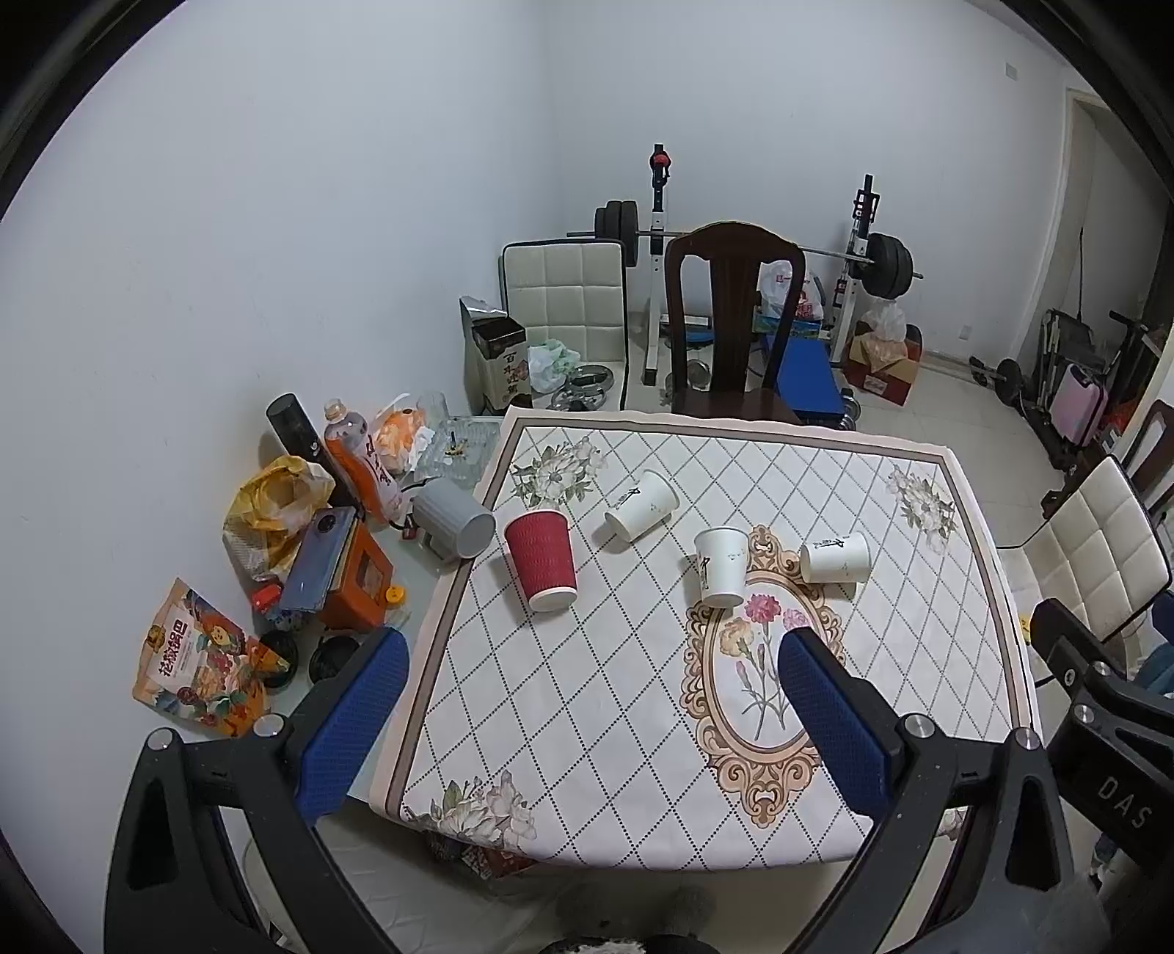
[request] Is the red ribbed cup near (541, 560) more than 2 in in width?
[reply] yes
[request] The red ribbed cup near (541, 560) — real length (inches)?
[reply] 5.2 in
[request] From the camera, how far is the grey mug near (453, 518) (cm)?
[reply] 60.2 cm
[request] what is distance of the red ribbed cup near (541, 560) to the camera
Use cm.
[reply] 55.8 cm
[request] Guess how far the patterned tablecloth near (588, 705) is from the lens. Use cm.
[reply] 49.6 cm
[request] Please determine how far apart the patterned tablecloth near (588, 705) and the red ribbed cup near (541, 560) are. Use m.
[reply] 0.189 m
